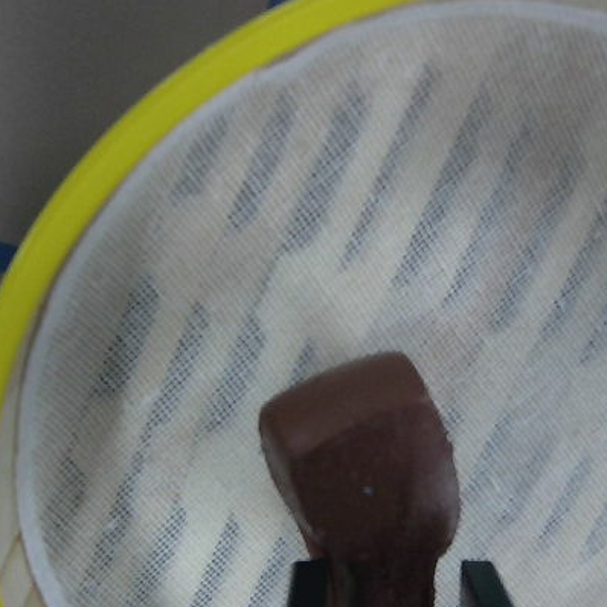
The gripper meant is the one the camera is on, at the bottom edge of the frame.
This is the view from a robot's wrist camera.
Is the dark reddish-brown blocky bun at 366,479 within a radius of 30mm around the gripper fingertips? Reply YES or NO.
NO.
